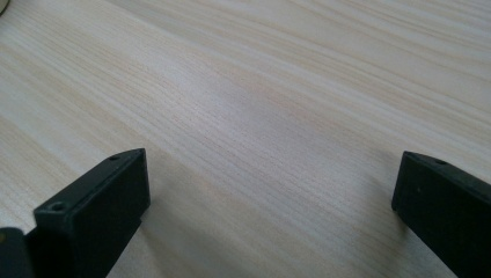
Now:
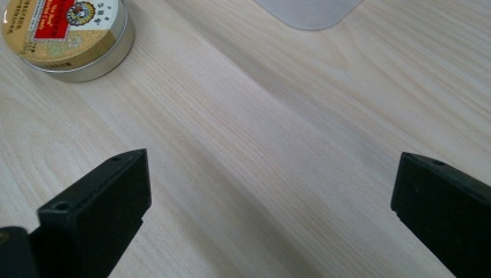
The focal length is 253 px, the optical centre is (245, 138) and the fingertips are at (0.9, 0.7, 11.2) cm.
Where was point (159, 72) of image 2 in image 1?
[37, 28]
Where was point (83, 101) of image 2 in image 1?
out of view
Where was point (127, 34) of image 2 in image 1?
out of view
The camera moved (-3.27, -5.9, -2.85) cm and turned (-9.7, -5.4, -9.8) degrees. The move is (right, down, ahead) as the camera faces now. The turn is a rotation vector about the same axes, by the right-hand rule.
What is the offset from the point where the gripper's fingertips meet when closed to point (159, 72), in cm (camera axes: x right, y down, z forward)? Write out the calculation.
Same point in image 1: (37, 28)
Lens distortion: small
Corrected for the turn = (37, 28) rotated by (9.7, 5.4, 9.8) degrees = (81, -52)
Shift in y = -52 - 72 = -124 px
Pixels from centre = -52 - 138 = -190 px
Depth = (focal length * move down - pixels from centre * move ahead) / shift = (253 * (-5.9) - (-190) * (-2.85)) / (-124) = (-1492.7 - 541.5) / (-124) = -2034.2 / (-124) = 16.4 cm
Right of the camera = (x - centre x) * depth / focal length = (159 - 245) * 16.4 / 253 = -5.6 cm
Down from the camera = (y - centre y) * depth / focal length = (72 - 138) * 16.4 / 253 = -4.3 cm
From the fingertips = (right, down, depth) - fingertips = (-5.6, -4.3, 16.4) - (0.9, 0.7, 11.2) = (-6.5, -5.0, 5.2) cm
Between the fingers? no
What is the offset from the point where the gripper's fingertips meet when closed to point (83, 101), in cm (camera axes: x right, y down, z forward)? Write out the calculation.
Same point in image 1: out of view, so can't triangulate
Depth by eye ~ 15.9 cm
Right of the camera = (x - centre x) * depth / focal length = (83 - 245) * 15.9 / 253 = -10.2 cm
Down from the camera = (y - centre y) * depth / focal length = (101 - 138) * 15.9 / 253 = -2.3 cm
From the fingertips = (right, down, depth) - fingertips = (-10.2, -2.3, 15.9) - (0.9, 0.7, 11.2) = (-11.1, -3.0, 4.7) cm
Between the fingers? no
